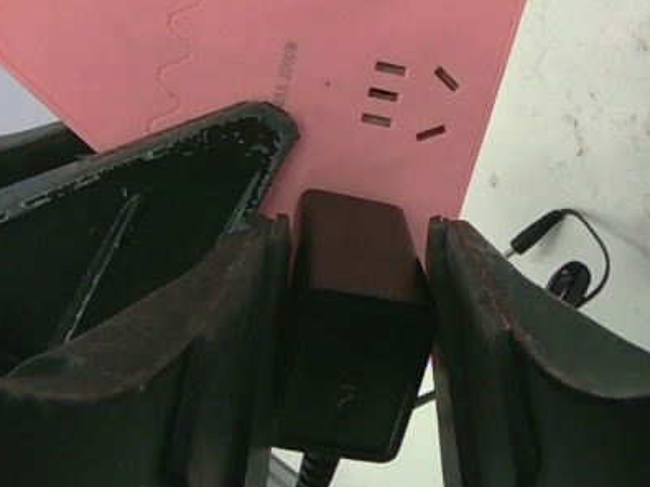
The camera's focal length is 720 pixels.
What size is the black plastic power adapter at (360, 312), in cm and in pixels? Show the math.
Actual span ≈ 5.6 cm
Opposite edges: (342, 458), (374, 202)
Span in the image = √((374 - 342)² + (458 - 202)²) = 258 px
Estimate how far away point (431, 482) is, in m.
0.430
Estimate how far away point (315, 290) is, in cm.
12.2
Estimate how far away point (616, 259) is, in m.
0.297
